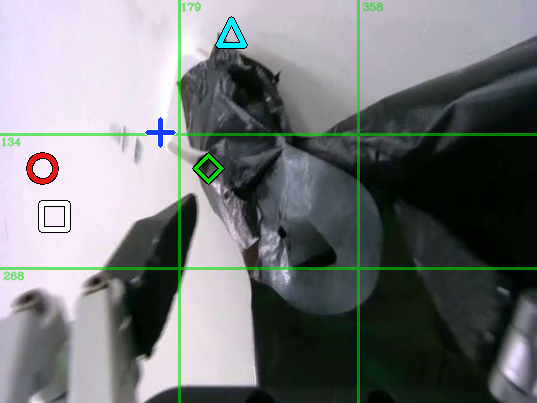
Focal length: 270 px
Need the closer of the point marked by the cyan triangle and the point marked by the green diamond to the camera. point marked by the green diamond
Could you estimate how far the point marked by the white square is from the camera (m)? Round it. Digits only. 0.29
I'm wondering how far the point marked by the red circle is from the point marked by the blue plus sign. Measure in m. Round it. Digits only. 0.16
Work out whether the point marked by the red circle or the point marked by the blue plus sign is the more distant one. point marked by the red circle
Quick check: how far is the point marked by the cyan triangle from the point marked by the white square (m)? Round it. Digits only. 0.27
